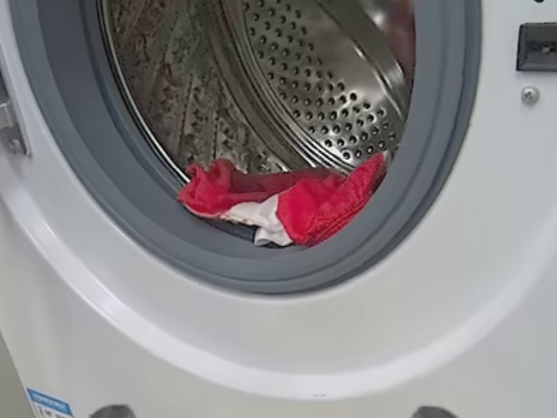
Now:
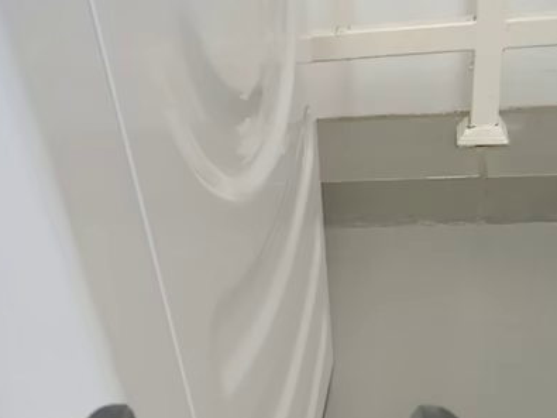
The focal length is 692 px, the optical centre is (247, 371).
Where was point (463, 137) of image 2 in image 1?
out of view
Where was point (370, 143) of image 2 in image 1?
out of view
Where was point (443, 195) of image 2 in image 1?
out of view
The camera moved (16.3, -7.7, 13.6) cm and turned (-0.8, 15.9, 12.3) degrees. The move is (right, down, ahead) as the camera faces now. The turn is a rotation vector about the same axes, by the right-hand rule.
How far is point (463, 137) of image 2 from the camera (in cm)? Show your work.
Same point in image 1: out of view, so can't triangulate
Depth ≈ 108.6 cm
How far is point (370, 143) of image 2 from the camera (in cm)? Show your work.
Same point in image 1: out of view, so can't triangulate
Depth ≈ 115.2 cm
